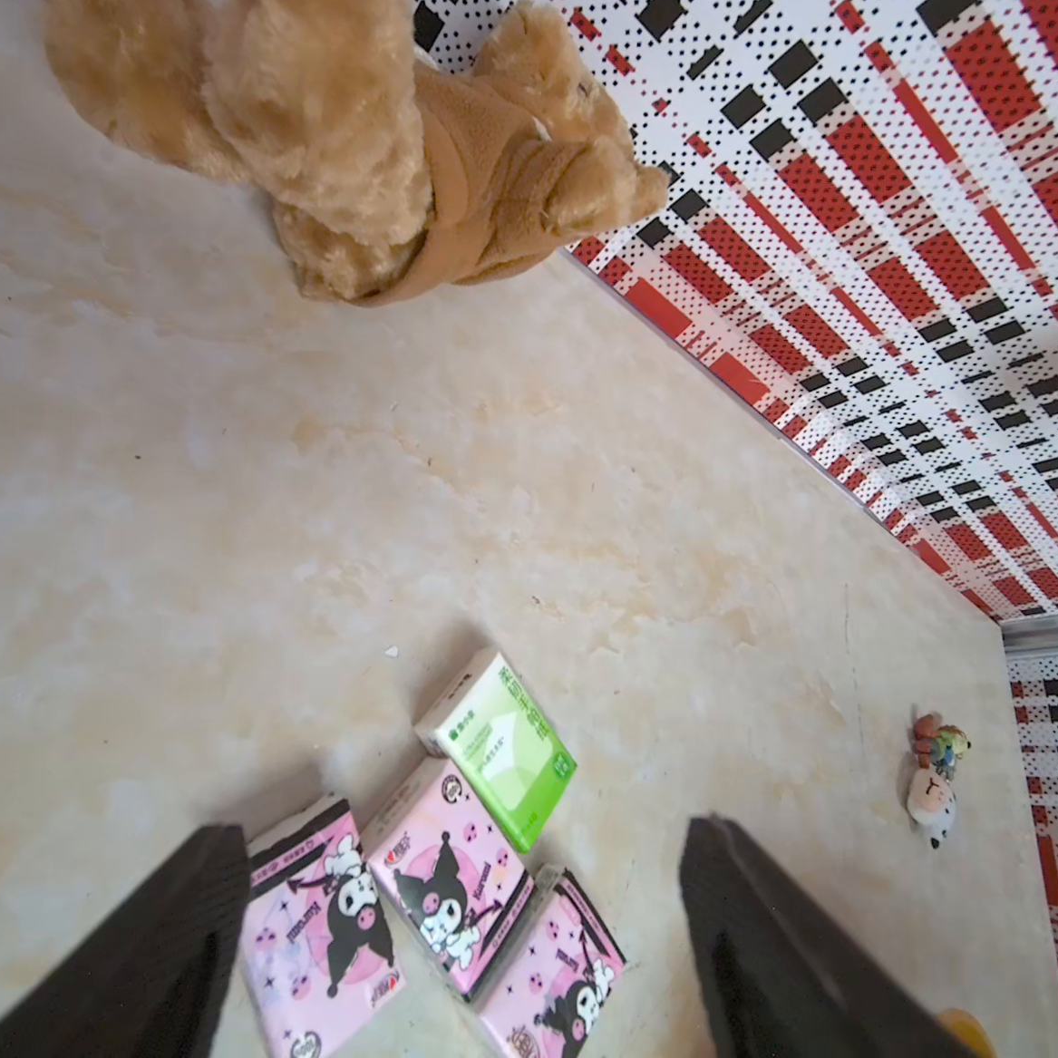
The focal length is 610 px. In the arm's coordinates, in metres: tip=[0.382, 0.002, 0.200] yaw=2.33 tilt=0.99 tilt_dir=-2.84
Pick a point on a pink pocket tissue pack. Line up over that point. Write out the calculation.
Pink pocket tissue pack: pixel (541, 1003)
Spot straight below the gripper: (196, 804)
Gap right in the image ≈ 0.151 m
Gap up in the image ≈ -0.078 m
Image right, in the arm's axes = (cos(yaw), sin(yaw)) = (cos(2.33), sin(2.33)) = (-0.688, 0.725)
Image up, in the arm's axes = (-sin(yaw), cos(yaw)) = (-0.725, -0.688)
Move = gap right × image right + gap up × image up = 0.151 × (-0.688, 0.725) + (-0.078) × (-0.725, -0.688) = (-0.047, 0.163) m
Goal = tip + move = (0.382, 0.002) + (-0.047, 0.163) = (0.335, 0.165) m
Length of the move = √((-0.047)² + 0.163²) = 0.170 m
Lined up already (within 0.02 m)? 0.170 ≥ 0.02, so no
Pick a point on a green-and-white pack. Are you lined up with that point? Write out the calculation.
Green-and-white pack: pixel (487, 727)
Spot straight below the gripper: (196, 804)
Gap right in the image ≈ 0.121 m
Gap up in the image ≈ 0.029 m
Image right, in the arm's axes = (cos(yaw), sin(yaw)) = (cos(2.33), sin(2.33)) = (-0.688, 0.725)
Image up, in the arm's axes = (-sin(yaw), cos(yaw)) = (-0.725, -0.688)
Move = gap right × image right + gap up × image up = 0.121 × (-0.688, 0.725) + 0.029 × (-0.725, -0.688) = (-0.104, 0.068) m
Goal = tip + move = (0.382, 0.002) + (-0.104, 0.068) = (0.278, 0.070) m
Length of the move = √((-0.104)² + 0.068²) = 0.124 m
Lined up (within 0.02 m)? 0.124 ≥ 0.02, so no
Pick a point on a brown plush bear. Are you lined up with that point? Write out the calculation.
Brown plush bear: pixel (432, 179)
Spot straight below the gripper: (196, 804)
Gap right in the image ≈ 0.040 m
Gap up in the image ≈ 0.234 m
Image right, in the arm's axes = (cos(yaw), sin(yaw)) = (cos(2.33), sin(2.33)) = (-0.688, 0.725)
Image up, in the arm's axes = (-sin(yaw), cos(yaw)) = (-0.725, -0.688)
Move = gap right × image right + gap up × image up = 0.040 × (-0.688, 0.725) + 0.234 × (-0.725, -0.688) = (-0.197, -0.132) m
Goal = tip + move = (0.382, 0.002) + (-0.197, -0.132) = (0.185, -0.130) m
Length of the move = √((-0.197)² + (-0.132)²) = 0.237 m
Lined up (within 0.02 m)? 0.237 ≥ 0.02, so no
